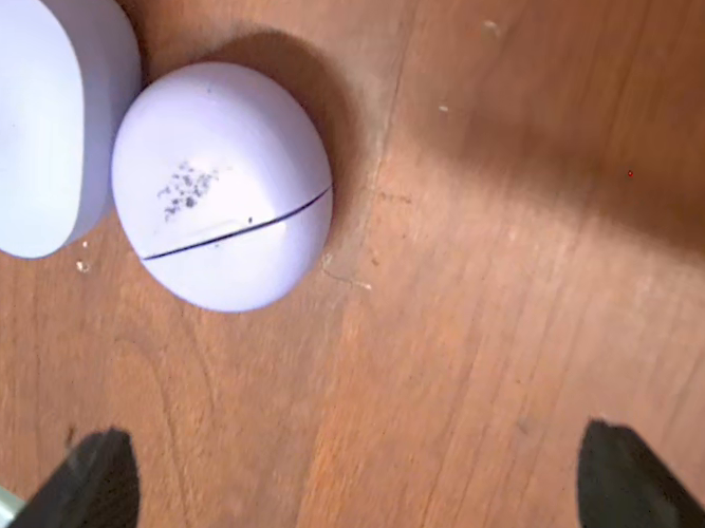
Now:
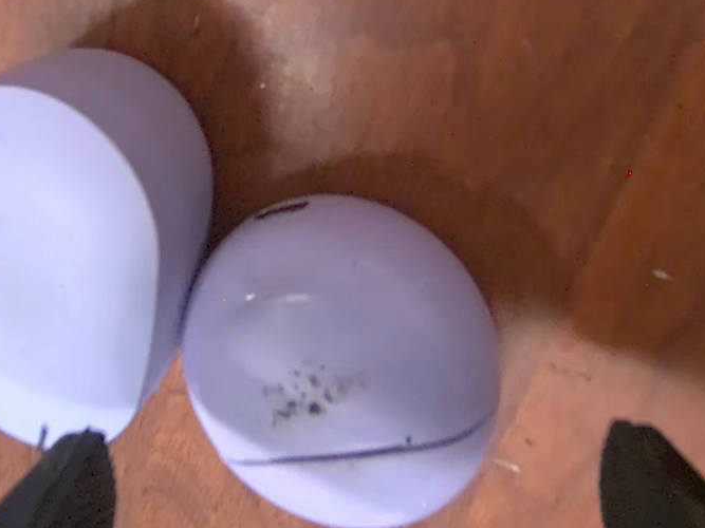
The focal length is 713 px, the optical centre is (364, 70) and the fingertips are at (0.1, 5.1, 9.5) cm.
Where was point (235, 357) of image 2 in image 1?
[139, 172]
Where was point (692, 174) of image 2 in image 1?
[452, 26]
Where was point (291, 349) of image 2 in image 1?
[173, 160]
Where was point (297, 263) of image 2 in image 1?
[182, 103]
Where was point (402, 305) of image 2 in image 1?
[250, 126]
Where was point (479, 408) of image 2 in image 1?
[301, 200]
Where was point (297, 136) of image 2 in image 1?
[195, 28]
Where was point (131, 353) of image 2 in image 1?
[69, 170]
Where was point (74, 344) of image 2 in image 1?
[31, 162]
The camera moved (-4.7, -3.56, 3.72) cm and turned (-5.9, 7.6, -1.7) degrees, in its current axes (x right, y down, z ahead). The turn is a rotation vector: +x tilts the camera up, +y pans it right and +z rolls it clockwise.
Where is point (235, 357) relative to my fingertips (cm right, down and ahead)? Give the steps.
Match in image 1: (139, 172)
Lens distortion: small
Without the rotation = (139, 172) rotated by (5.9, -7.6, 1.7) degrees = (30, 93)
Disparity in y = 93 − 357 = -264 px
Pixels from centre = 93 − 70 = 23 px
Depth = (focal length × move down − pixels from centre × move ahead) / disparity = (713 × (-3.56) − 23 × 3.72) / (-264) = (-2538.28 − 85.56) / (-264) = -2623.84 / (-264) = 9.9 cm
Right of the camera ≈ -1.8 cm
Down from the camera ≈ 3.7 cm
From the fingertips = (right, down, depth) − fingertips = (-1.8, 3.7, 9.9) − (0.1, 5.1, 9.5) = (-1.9, -1.4, 0.4) cm
If I closed now, would that point be between the fingertips? maybe
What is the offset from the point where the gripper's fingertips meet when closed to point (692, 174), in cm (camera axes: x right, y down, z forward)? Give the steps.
Match in image 1: (452, 26)
Lens distortion: small
Without the rotation = (452, 26) rotated by (5.9, -7.6, 1.7) degrees = (360, -47)
Disparity in x = 360 − 692 = -332 px
Pixels from centre = 360 − 364 = -4 px
Depth = (focal length × move right − pixels from centre × move ahead) / disparity = (713 × (-4.7) − (-4) × 3.72) / (-332) = (-3351.1 − (-14.88)) / (-332) = -3336.22 / (-332) = 10.0 cm
Right of the camera = (x − centre x) × depth / focal length = (692 − 364) × 10.0 / 713 = 4.6 cm
Down from the camera = (y − centre y) × depth / focal length = (174 − 70) × 10.0 / 713 = 1.5 cm
From the fingertips = (right, down, depth) − fingertips = (4.6, 1.5, 10.0) − (0.1, 5.1, 9.5) = (4.5, -3.6, 0.5) cm
If I closed now, would that point be between the fingertips? no
